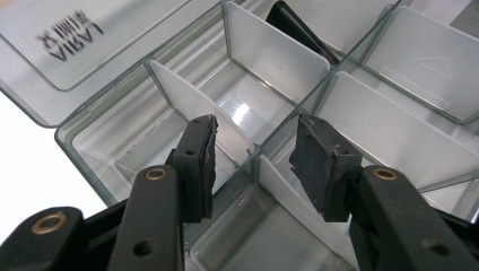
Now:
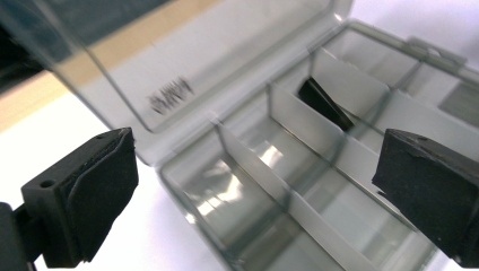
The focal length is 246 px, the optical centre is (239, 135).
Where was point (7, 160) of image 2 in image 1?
out of view
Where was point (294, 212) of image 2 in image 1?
[264, 182]
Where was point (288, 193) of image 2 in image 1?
[254, 157]
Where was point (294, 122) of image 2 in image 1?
[262, 61]
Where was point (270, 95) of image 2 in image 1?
[227, 22]
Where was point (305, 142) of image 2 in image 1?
[278, 89]
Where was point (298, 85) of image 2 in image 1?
[267, 13]
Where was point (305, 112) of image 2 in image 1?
[277, 41]
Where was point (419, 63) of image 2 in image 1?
out of view
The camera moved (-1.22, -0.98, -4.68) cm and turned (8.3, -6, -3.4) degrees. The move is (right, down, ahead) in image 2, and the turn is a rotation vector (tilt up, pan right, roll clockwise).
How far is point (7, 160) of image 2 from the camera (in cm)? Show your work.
Same point in image 1: out of view, so can't triangulate
Estimated depth ~ 21.8 cm
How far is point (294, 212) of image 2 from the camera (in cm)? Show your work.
Same point in image 1: (264, 182)
Lens distortion: small
Corrected for the turn = (264, 182) rotated by (-8.3, 6, 3.4) degrees = (288, 224)
Disparity in y = 224 - 212 = 12 px
Pixels from centre = 224 - 135 = 89 px
Depth = (focal length * move down - pixels from centre * move ahead) / disparity = (246 * (-0.98) - 89 * (-4.68)) / 12 = (-241.08 - (-416.52)) / 12 = 175.44 / 12 = 14.6 cm
